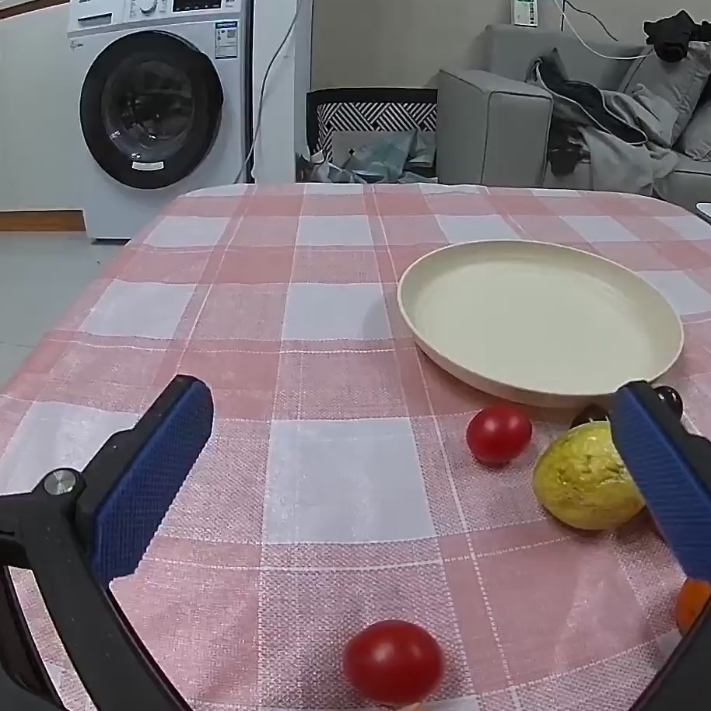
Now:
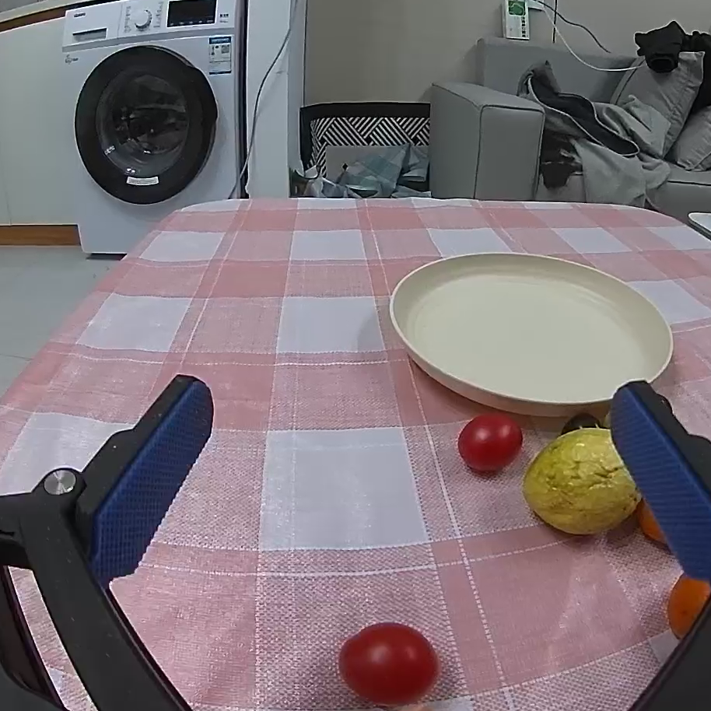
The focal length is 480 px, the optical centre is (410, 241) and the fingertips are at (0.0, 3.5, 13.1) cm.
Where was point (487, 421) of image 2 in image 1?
[496, 412]
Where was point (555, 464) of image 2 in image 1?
[567, 458]
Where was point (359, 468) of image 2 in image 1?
[365, 460]
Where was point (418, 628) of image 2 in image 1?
[423, 626]
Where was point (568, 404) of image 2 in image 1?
[579, 395]
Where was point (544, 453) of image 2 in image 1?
[555, 447]
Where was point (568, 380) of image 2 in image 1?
[579, 371]
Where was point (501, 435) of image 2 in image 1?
[510, 427]
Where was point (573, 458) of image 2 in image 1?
[585, 452]
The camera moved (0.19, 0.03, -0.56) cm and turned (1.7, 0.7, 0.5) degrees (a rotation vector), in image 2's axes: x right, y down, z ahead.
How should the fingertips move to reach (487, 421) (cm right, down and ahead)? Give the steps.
Match in image 1: (496, 412)
Lens distortion: small
With the camera's turn undone = (496, 412) rotated by (-1.7, -0.7, -0.5) degrees = (492, 427)
Shift in y = 427 - 421 = 6 px, too small to triangulate
Estimated depth ≈ 21.7 cm
Right of the camera ≈ 3.7 cm
Down from the camera ≈ 8.6 cm
From the fingertips = (right, down, depth) - fingertips = (3.7, 8.6, 21.7) - (0.0, 3.5, 13.1) = (3.7, 5.1, 8.6) cm
Would closing now pinch that exact spot? no
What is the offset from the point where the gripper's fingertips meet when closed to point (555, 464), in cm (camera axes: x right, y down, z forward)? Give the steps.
Match in image 1: (567, 458)
Lens distortion: large, but it mostly cancels out here
With the camera's turn undone = (567, 458) rotated by (-1.7, -0.7, -0.5) degrees = (565, 473)
Shift in x = 565 - 555 = 10 px
Pixels from centre = 565 - 410 = 155 px
Depth = (focal length * move right - pixels from centre * move ahead) / shift = (480 * 0.19 - 155 * (-0.56)) / 10 = (91.2 - (-86.8)) / 10 = 178 / 10 = 17.8 cm
Right of the camera ≈ 6.1 cm
Down from the camera ≈ 9.3 cm
From the fingertips = (right, down, depth) - fingertips = (6.1, 9.3, 17.8) - (0.0, 3.5, 13.1) = (6.1, 5.8, 4.7) cm
Would closing now pinch that exact spot? no
